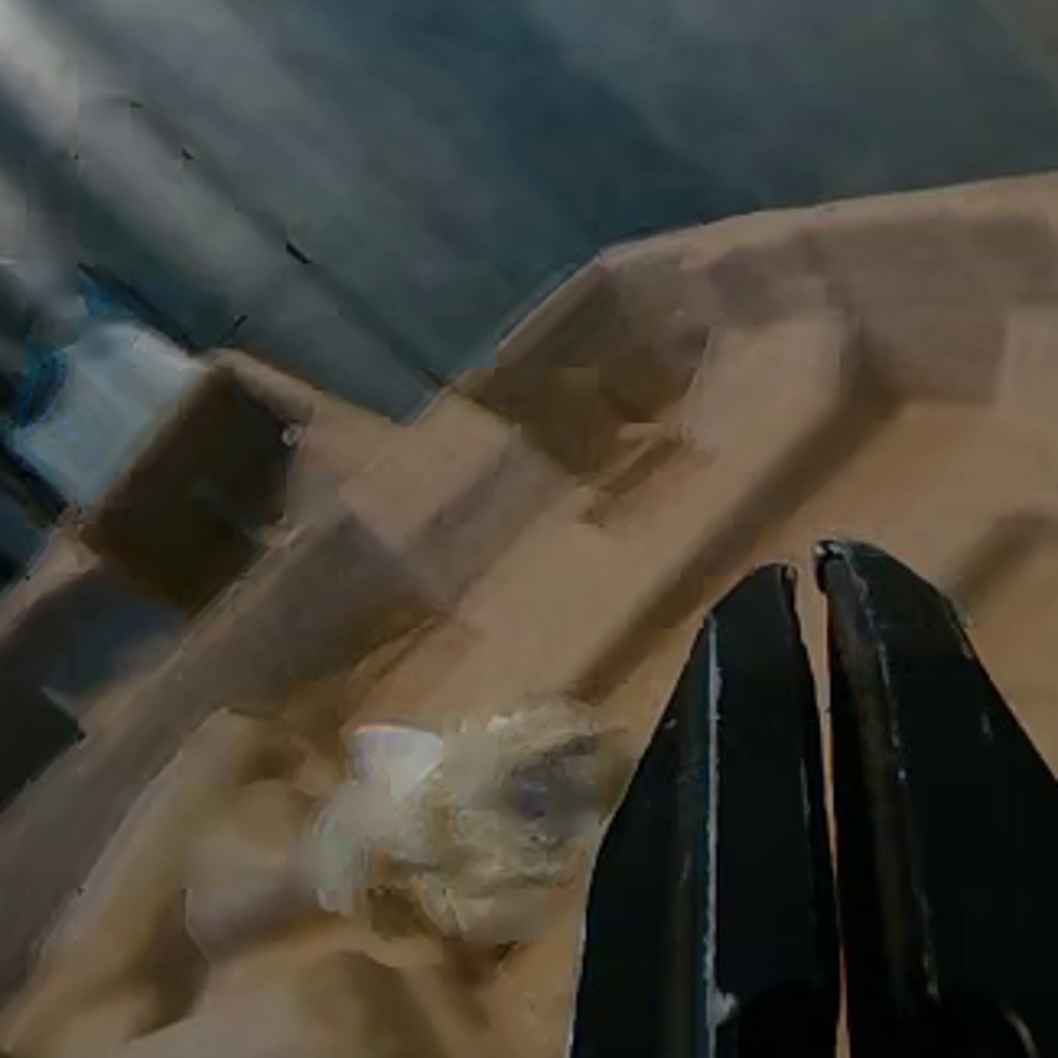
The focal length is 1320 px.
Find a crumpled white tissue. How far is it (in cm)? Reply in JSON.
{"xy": [444, 818], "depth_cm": 20.9}
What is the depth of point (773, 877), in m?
0.072
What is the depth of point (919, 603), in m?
0.093
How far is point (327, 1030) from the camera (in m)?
0.169
